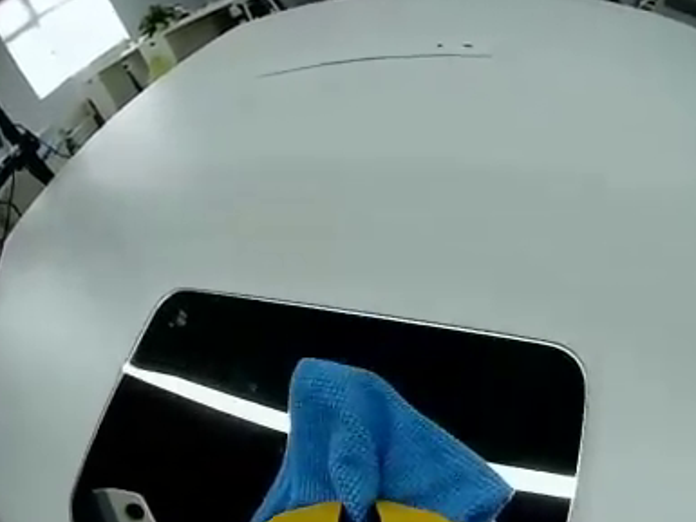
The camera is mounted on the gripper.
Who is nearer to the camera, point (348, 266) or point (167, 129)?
point (348, 266)

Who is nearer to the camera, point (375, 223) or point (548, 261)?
point (548, 261)

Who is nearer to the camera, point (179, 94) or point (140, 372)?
point (140, 372)

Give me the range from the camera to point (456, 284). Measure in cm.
17.7

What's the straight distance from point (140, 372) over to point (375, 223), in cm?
16.0

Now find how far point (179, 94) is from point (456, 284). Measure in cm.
59.1

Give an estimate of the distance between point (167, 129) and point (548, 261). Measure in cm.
47.2

